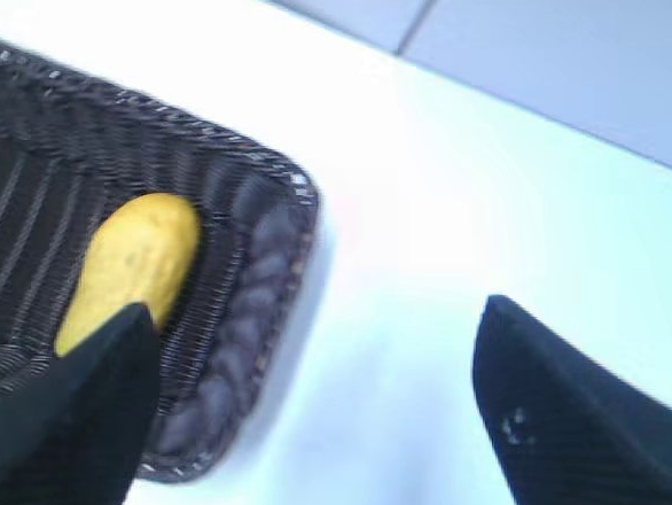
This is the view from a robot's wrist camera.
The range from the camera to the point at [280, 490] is 38.9 cm.
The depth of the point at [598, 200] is 45.6 cm.
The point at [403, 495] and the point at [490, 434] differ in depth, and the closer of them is the point at [490, 434].
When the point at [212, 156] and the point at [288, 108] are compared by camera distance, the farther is the point at [288, 108].
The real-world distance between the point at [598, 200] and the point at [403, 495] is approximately 27.2 cm.
